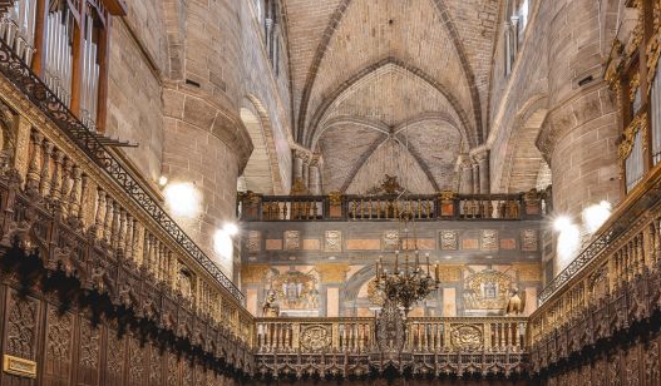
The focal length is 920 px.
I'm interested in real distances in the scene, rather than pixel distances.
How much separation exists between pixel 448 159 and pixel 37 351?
3772cm

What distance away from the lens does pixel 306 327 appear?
72.4 ft

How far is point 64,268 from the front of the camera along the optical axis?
364 inches

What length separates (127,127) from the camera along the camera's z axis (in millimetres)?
16900

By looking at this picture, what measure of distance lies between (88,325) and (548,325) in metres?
11.2

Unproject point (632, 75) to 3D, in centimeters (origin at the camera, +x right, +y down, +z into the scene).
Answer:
(585, -227, 1757)

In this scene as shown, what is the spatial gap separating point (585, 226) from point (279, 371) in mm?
7658

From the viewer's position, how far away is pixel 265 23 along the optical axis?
3197 centimetres

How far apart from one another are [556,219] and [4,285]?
14595 millimetres

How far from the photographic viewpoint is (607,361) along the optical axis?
13991mm

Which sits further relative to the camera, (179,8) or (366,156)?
(366,156)

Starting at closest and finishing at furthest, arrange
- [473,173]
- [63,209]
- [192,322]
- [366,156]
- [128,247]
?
[63,209] → [128,247] → [192,322] → [473,173] → [366,156]

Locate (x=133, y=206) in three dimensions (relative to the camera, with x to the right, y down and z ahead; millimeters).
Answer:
(-2623, 179, 12519)

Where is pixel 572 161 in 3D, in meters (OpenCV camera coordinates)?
(5.31, -0.70, 19.92)

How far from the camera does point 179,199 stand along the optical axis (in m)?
19.7

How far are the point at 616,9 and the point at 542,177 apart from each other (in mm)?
12396

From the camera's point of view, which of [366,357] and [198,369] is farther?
[366,357]

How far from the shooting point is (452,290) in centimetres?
2590

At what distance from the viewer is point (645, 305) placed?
36.2ft

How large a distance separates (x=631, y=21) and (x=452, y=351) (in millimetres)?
8321

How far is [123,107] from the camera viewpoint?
1664 centimetres

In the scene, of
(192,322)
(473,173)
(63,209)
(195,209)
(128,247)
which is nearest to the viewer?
(63,209)
